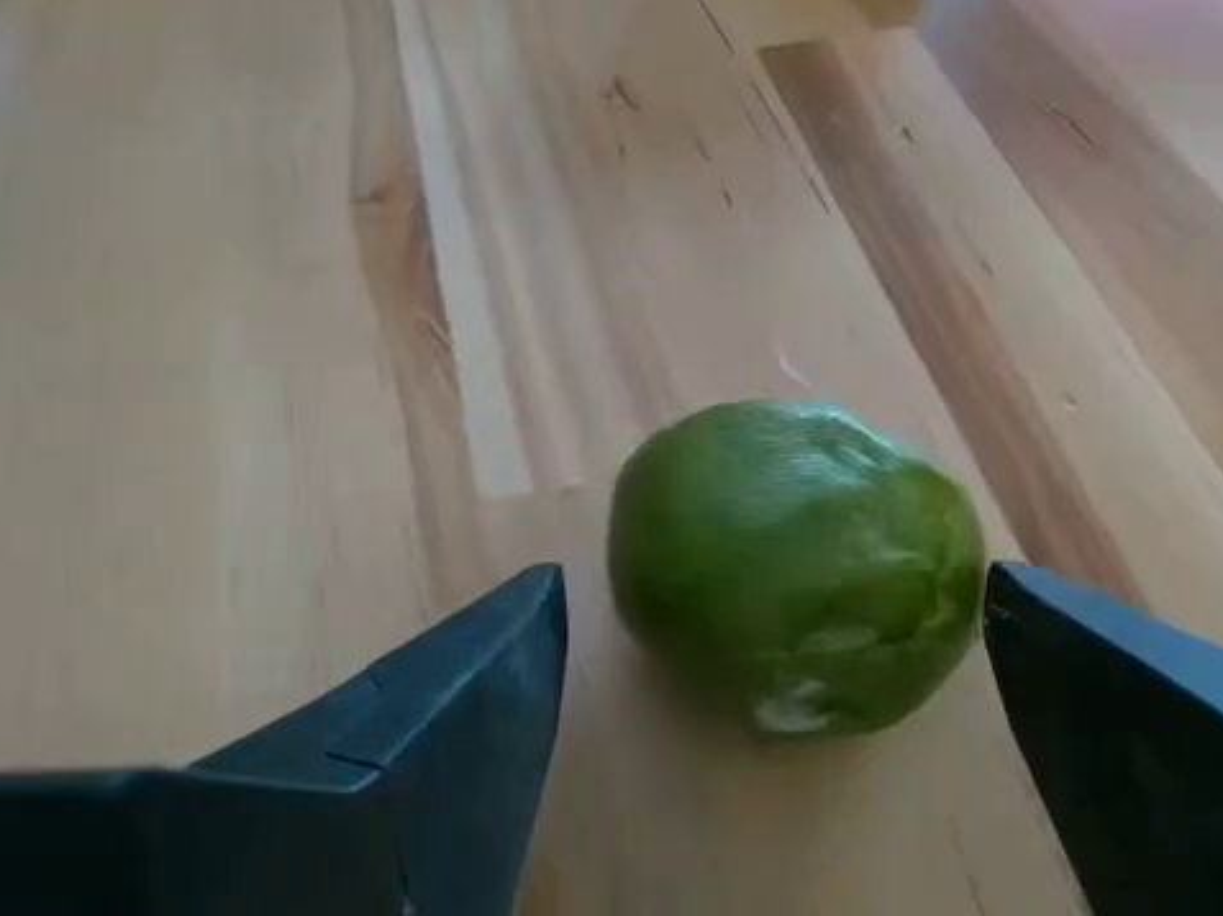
- is the green fruit thinner than 2 centimetres across
Answer in JSON.
- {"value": false}
